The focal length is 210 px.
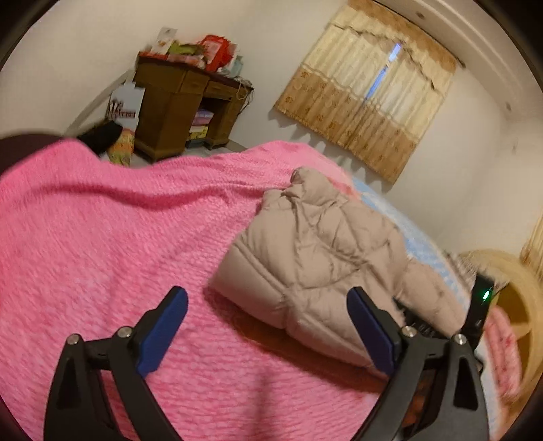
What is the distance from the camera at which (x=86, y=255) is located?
109 mm

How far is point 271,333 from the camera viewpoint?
0.15 meters

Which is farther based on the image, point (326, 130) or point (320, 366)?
point (326, 130)

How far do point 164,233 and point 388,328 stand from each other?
0.18 m

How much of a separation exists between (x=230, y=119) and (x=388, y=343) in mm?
2165

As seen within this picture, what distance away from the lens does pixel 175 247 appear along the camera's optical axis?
0.17 meters

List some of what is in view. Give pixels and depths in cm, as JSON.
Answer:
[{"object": "bed", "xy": [101, 244], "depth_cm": 12.4}]

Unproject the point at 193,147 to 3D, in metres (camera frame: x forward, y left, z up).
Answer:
(1.753, 0.655, 0.778)

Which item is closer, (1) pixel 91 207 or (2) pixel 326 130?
(1) pixel 91 207

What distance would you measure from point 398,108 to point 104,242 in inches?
89.48

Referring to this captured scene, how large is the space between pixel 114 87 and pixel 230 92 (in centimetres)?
100.6

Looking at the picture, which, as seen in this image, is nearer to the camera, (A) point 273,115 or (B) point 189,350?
(B) point 189,350

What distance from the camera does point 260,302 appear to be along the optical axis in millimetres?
136

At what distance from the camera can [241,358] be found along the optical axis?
0.401 feet

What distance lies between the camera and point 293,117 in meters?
1.83

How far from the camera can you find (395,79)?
1.30m

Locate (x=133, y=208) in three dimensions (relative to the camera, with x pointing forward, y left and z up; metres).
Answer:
(0.172, 0.126, 0.022)

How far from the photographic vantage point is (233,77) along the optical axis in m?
1.56
